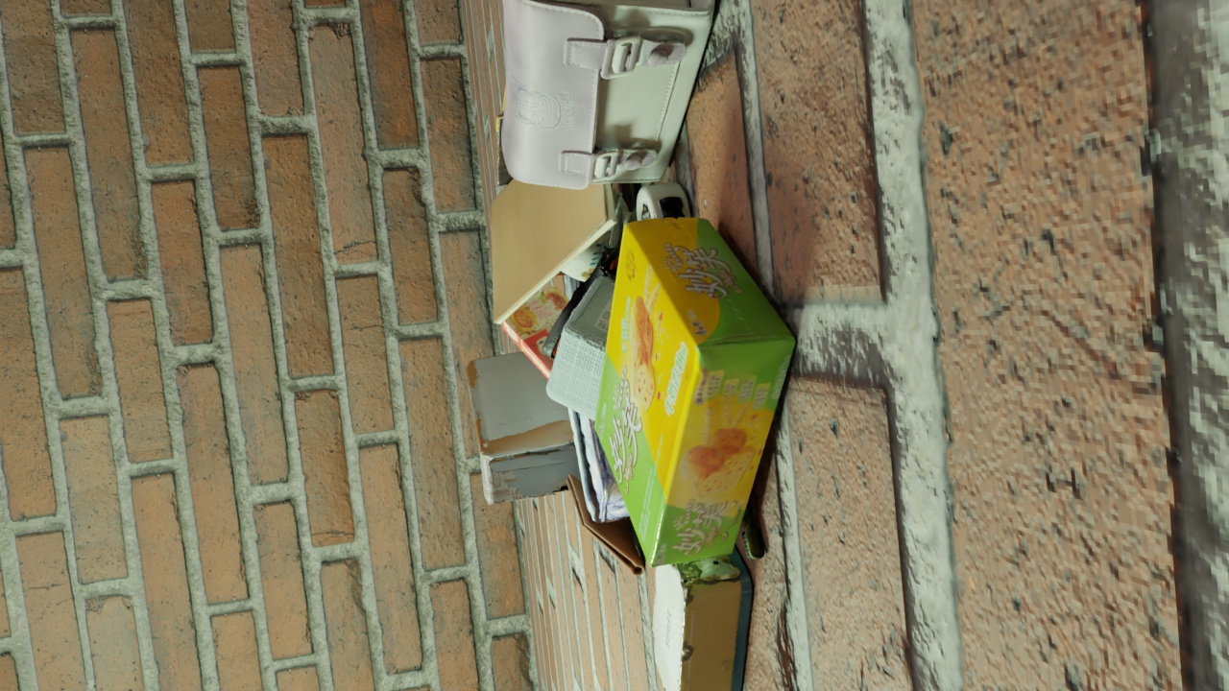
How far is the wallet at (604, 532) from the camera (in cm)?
107.0
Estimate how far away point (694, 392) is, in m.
0.612
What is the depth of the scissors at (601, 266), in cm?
86.9
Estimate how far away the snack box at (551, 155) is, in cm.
90.8
